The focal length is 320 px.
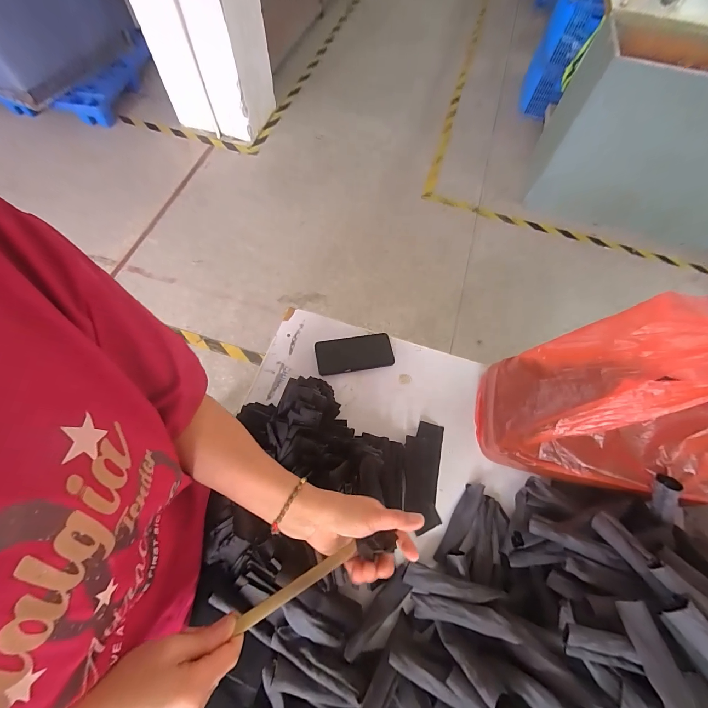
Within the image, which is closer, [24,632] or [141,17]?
[24,632]

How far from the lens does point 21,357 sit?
0.191 meters

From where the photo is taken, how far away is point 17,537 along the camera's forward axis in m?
0.184

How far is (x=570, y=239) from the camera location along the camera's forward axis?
2.030 metres

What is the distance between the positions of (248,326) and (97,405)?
1475 mm

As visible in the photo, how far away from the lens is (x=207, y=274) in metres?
1.775

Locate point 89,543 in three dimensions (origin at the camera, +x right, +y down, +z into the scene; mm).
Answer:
(-180, 129, 221)

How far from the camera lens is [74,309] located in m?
0.221

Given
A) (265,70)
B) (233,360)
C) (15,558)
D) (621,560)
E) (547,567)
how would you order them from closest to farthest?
(15,558), (621,560), (547,567), (233,360), (265,70)

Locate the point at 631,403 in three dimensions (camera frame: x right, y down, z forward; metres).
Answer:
(0.345, 0.061, 0.403)

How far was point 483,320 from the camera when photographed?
1.706 m

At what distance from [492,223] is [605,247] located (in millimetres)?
677

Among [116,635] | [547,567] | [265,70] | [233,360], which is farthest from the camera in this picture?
[265,70]

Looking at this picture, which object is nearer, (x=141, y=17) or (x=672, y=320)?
(x=672, y=320)

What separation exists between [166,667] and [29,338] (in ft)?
0.955

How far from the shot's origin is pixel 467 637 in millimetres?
469

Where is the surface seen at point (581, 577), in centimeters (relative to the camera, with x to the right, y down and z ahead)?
(32.6, 32.1, 46.5)

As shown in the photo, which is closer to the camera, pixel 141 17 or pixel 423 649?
pixel 423 649

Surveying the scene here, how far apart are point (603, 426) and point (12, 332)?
58.9 cm

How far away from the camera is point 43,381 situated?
7.87 inches

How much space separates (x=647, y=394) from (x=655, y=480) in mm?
176

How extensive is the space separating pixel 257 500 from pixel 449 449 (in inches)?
16.19

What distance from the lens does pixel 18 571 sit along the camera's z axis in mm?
185
